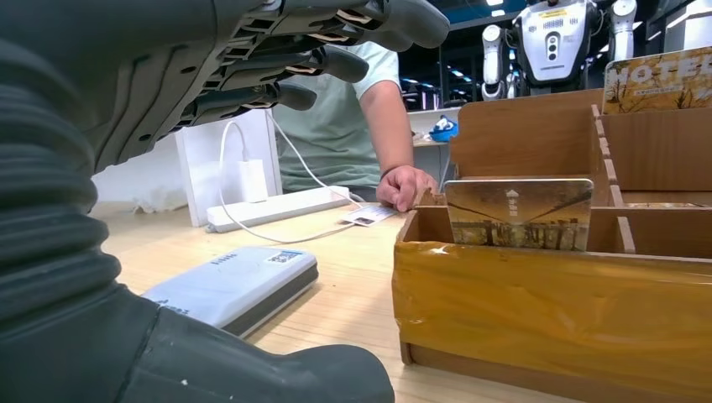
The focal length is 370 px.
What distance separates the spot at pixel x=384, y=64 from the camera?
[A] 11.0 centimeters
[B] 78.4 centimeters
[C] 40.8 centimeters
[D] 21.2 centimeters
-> B
